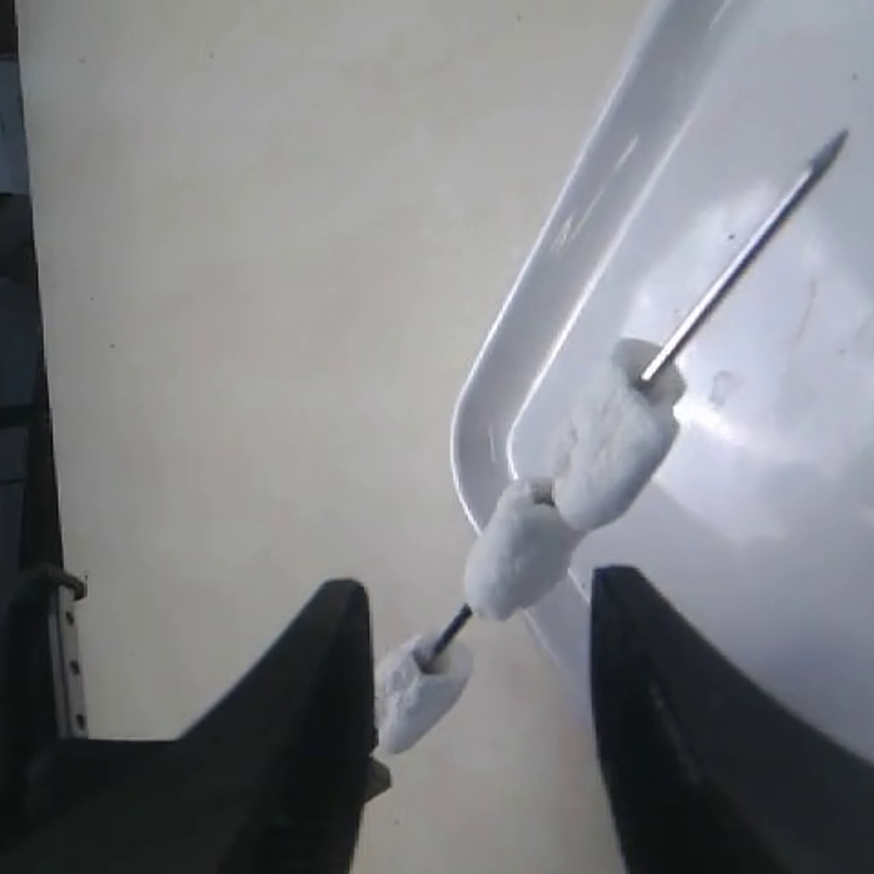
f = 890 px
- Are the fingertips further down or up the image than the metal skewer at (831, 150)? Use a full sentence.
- The fingertips are further down in the image.
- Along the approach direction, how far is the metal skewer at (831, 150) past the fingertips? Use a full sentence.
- Ignoring sideways offset, the metal skewer at (831, 150) is ahead of the fingertips along the gripper's axis by 3.3 inches.
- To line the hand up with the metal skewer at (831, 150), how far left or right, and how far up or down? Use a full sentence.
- You point straight at the metal skewer at (831, 150) after moving 2.8 inches right and 2.3 inches up.
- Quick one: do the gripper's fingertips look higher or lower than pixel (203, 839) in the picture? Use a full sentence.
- In the picture, the gripper's fingertips appear higher than pixel (203, 839).
